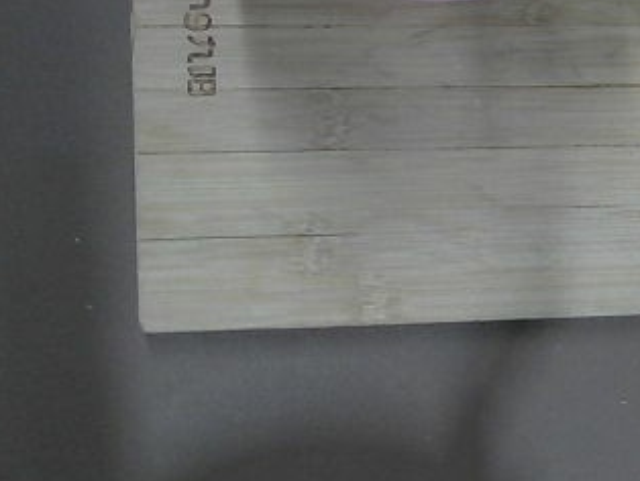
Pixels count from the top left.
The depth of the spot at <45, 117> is 34.8 centimetres.
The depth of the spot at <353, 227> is 34.1 centimetres.
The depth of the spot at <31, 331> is 35.8 centimetres.
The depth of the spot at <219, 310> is 34.3 centimetres.
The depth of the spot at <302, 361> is 36.3 centimetres.
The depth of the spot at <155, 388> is 36.2 centimetres.
